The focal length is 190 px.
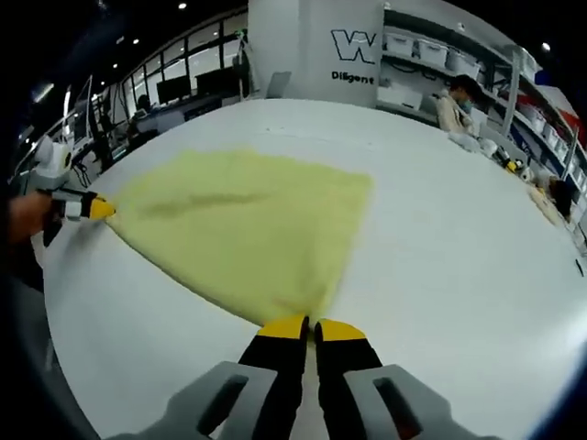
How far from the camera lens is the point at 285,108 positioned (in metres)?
0.615

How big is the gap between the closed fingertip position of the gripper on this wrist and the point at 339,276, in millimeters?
30

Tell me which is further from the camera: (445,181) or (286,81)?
(286,81)

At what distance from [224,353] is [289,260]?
0.270 ft

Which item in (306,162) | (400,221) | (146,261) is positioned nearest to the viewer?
(146,261)

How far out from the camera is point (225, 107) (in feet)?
2.442

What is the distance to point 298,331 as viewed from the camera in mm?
87

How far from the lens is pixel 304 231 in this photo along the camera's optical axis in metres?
0.163

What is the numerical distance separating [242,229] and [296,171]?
11.5 cm

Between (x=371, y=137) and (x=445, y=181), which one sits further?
(x=371, y=137)

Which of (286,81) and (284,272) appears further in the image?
(286,81)

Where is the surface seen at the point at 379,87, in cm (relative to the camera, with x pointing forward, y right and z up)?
(137.2, 71.7, 134.7)

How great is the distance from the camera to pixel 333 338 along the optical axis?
0.081 meters

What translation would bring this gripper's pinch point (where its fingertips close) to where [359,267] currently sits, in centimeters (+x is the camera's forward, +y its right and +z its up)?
(2.4, 3.4, 2.4)

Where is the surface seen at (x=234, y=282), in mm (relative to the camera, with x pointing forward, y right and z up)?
(129, -50, -39)

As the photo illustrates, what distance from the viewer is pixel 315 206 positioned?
18.9 cm

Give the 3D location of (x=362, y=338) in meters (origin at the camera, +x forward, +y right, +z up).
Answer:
(0.079, 0.028, -0.052)

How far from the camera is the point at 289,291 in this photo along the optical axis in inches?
4.94

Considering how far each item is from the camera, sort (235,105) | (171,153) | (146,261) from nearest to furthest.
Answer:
(146,261), (171,153), (235,105)

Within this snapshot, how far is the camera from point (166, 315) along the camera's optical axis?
0.110 meters

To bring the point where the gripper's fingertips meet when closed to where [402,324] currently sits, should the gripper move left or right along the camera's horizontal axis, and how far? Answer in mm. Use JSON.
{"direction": "right", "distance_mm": 60}

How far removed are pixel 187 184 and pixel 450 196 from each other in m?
0.382

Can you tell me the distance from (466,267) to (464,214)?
0.107 meters

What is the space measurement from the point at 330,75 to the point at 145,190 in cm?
256.6

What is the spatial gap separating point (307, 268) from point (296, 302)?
0.091 ft

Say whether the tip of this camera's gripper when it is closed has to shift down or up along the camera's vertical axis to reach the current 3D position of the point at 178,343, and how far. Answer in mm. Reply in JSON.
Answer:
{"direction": "down", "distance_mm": 25}

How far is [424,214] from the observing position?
0.664 feet
